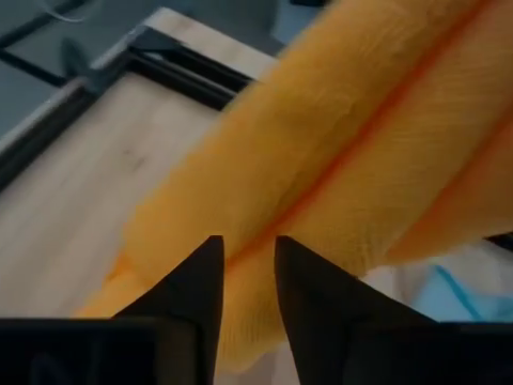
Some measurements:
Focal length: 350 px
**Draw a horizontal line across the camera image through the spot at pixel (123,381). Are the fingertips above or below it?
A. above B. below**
A.

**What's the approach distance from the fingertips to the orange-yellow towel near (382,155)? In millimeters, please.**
18 millimeters.

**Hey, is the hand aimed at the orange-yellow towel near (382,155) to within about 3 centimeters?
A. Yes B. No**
B.

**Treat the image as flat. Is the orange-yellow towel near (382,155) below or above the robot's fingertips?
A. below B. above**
B.

